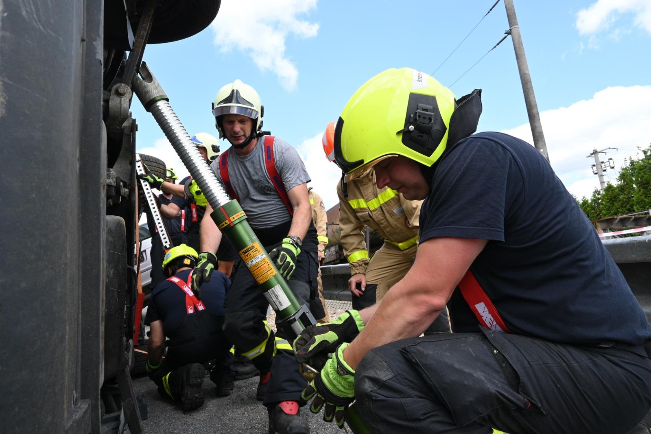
What's the distance to the yellow-green glove at <333, 388> from the camera position in m? -> 1.74 m
What's the camera's distance to the yellow helmet at <393, 121> in m? -> 1.78 m
dist the black glove at <327, 338> to the yellow-green glove at <333, 388> in m? -> 0.19 m
What's the 3D distance the white helmet at <238, 106> to the yellow helmet at <393, 121> in m? -> 1.08 m
